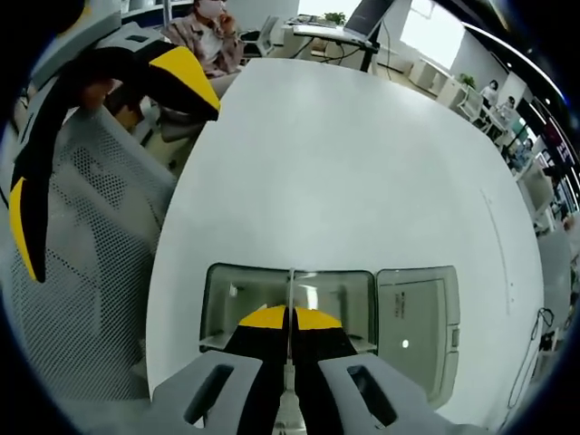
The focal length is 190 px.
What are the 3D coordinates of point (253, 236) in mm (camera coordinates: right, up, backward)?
(-35, -15, -178)

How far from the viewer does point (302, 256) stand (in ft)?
0.568

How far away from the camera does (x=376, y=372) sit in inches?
1.78

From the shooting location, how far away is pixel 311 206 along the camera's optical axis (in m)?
0.198

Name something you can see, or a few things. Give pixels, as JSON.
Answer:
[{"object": "mesh chair", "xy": [91, 300]}, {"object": "tray", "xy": [213, 293]}, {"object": "thin clear divider", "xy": [291, 283]}]

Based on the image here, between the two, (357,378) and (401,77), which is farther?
(401,77)

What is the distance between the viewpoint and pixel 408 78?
2.870 meters

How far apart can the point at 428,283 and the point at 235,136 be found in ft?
0.953

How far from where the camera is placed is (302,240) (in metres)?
0.180

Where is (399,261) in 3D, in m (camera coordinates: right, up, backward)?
(0.115, -0.043, -0.178)

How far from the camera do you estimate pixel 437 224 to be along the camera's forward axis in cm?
20.5

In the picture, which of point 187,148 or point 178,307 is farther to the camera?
point 187,148

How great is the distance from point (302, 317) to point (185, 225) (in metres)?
0.150

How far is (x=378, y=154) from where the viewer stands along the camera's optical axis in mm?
251

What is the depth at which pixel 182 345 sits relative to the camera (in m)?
0.124

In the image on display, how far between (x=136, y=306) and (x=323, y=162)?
28.1 cm

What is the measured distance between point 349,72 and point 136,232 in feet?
2.103

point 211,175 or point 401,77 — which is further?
point 401,77
